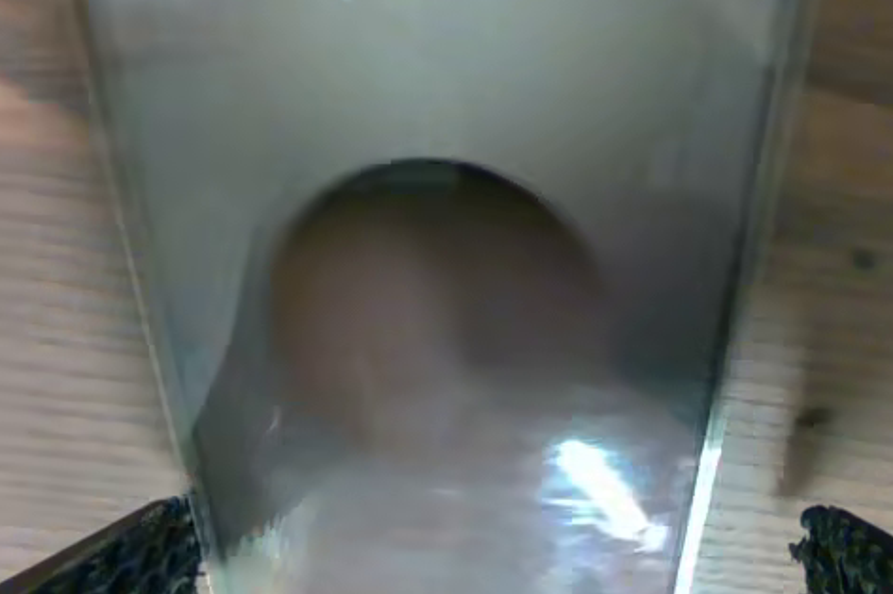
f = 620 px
The arm brings its fingertips to the phone @ (455, 361) by translating the gripper 1 cm to the left, 3 cm up and 1 cm forward.
